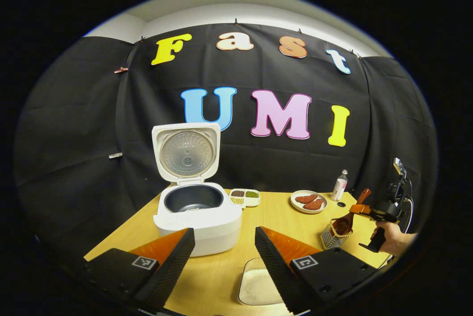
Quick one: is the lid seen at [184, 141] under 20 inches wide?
Yes
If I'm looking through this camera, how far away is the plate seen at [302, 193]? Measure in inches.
About 27.6 inches
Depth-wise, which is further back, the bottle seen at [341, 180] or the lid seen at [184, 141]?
The bottle
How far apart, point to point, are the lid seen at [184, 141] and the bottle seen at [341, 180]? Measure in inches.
About 30.8 inches
